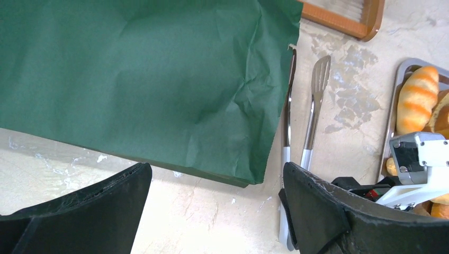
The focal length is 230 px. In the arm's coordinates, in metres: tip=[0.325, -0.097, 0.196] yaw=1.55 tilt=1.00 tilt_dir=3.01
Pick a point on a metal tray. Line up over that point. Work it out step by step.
Metal tray: pixel (412, 63)
Where the gripper would land: (204, 165)
Offset right in the image ≈ 0.370 m
Offset up in the image ≈ 0.177 m
Image right, in the arm's axes = (cos(yaw), sin(yaw)) = (cos(1.55), sin(1.55)) = (0.021, 1.000)
Image up, in the arm's axes = (-sin(yaw), cos(yaw)) = (-1.000, 0.021)
Move = offset right × image right + offset up × image up = 0.370 × (0.021, 1.000) + 0.177 × (-1.000, 0.021) = (-0.169, 0.374) m
New position = tip + move = (0.325, -0.097) + (-0.169, 0.374) = (0.156, 0.277) m
Distance to move = √((-0.169)² + 0.374²) = 0.410 m
Lined up before moving (within 0.02 m)? 0.410 ≥ 0.02, so no
